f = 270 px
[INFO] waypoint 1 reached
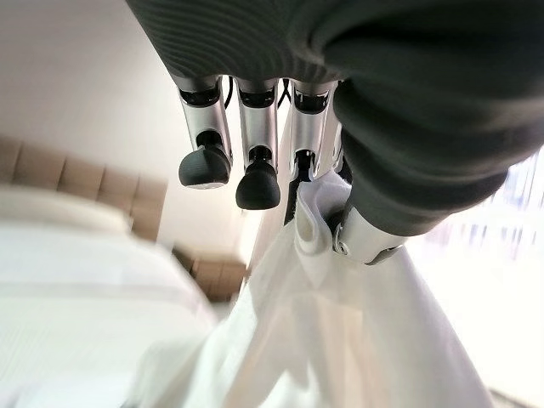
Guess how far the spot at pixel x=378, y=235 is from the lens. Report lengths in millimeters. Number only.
94
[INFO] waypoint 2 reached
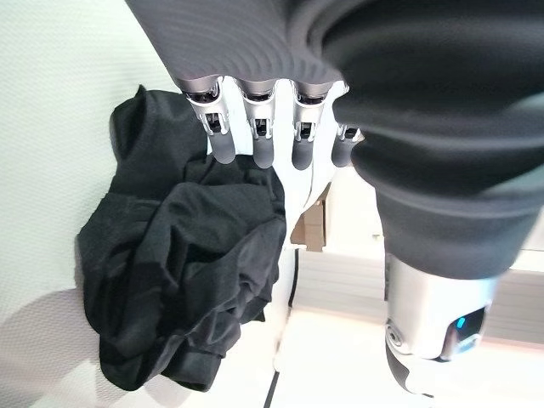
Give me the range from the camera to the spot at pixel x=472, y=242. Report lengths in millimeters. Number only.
66
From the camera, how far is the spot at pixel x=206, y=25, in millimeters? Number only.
62
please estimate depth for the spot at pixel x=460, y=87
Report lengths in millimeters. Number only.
45
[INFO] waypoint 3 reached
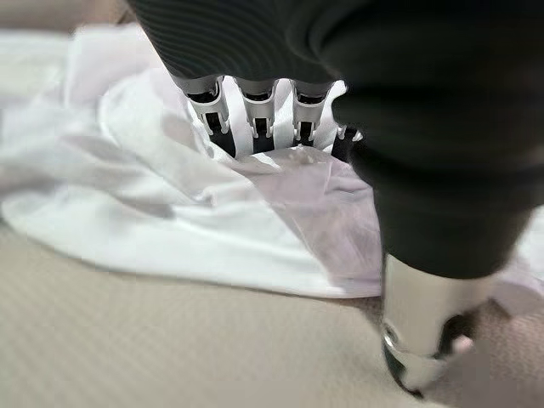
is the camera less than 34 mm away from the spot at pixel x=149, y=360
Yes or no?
no
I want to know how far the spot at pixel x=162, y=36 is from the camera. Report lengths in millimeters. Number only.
62
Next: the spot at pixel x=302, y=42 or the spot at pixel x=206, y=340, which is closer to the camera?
spot at pixel x=302, y=42
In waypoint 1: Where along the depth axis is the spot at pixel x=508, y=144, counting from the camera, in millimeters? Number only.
53
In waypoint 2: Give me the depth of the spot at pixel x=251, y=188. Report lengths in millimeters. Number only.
336
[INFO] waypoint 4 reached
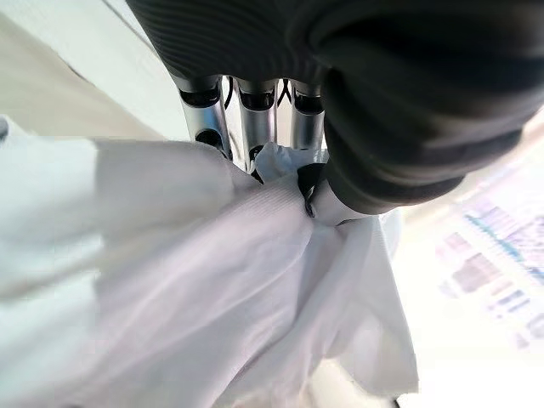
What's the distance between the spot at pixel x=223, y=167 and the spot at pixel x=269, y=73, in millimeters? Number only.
42
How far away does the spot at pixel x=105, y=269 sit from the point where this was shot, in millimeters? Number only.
88
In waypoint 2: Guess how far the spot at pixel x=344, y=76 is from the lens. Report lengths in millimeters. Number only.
61
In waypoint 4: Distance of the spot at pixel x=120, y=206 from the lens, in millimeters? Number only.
99
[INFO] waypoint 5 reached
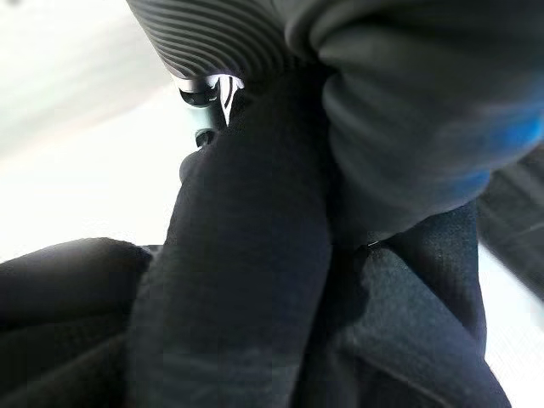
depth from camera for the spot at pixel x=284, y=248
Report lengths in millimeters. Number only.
59
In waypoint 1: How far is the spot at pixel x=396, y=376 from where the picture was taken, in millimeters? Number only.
91
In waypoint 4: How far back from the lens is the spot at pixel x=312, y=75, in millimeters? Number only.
63
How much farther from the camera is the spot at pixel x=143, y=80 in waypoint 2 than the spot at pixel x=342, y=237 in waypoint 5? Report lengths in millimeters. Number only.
173
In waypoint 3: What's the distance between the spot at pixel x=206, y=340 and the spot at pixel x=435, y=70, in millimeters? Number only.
75
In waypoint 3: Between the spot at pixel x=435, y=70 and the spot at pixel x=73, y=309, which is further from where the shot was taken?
spot at pixel x=73, y=309
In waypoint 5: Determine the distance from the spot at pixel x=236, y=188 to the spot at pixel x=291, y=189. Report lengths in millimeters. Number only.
13
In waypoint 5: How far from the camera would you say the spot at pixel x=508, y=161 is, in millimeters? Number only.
64
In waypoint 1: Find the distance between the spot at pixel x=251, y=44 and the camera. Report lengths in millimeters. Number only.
60
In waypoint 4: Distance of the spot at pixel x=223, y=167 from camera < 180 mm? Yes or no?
yes
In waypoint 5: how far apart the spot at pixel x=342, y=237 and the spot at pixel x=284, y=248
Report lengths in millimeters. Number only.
20
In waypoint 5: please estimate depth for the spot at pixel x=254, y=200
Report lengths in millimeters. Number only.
61
